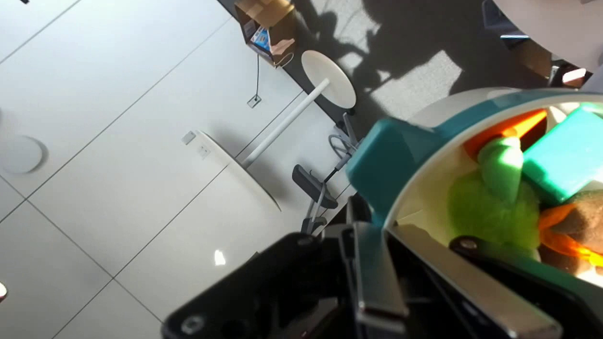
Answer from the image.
- From where this photo was taken, how far away is the point at (x=256, y=102)?
- 3.35 m
- Do you think the point at (x=243, y=184) or the point at (x=527, y=319) is closer to the camera?
- the point at (x=527, y=319)
- Depth reading at the point at (x=292, y=17)?
- 2.54 m
- Estimate the camera's range to the point at (x=199, y=35).
- 3.28 m
- Would you say the point at (x=89, y=162) sits under 2 m away from the camera?
- no
